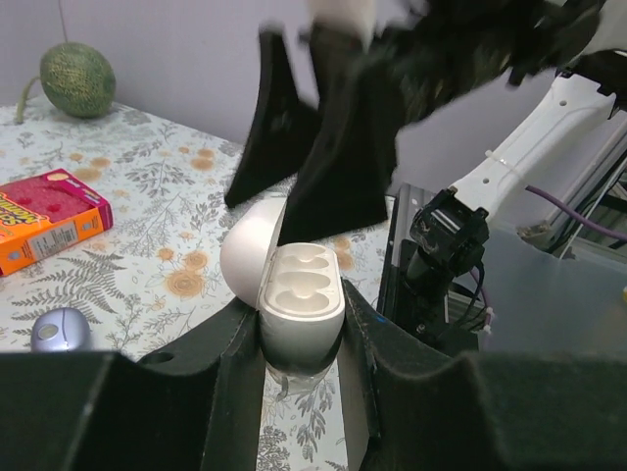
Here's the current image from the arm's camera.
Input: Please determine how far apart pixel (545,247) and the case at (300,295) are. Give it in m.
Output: 0.767m
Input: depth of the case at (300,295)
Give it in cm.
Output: 10.8cm
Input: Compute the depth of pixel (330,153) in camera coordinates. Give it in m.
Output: 0.199m
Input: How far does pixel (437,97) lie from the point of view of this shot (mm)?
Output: 238mm
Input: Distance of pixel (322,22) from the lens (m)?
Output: 0.218m
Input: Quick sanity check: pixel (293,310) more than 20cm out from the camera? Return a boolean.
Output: False
